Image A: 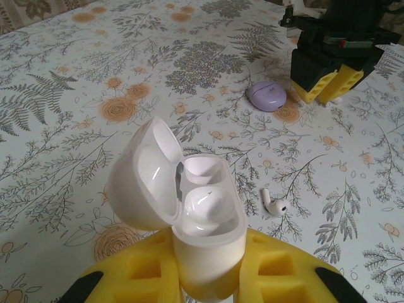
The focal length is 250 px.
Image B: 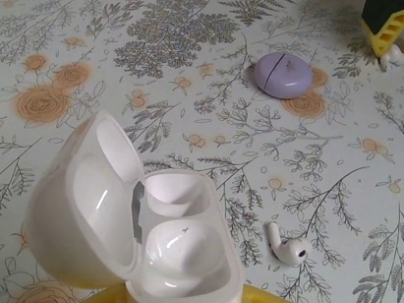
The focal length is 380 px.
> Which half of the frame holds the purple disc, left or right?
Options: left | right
right
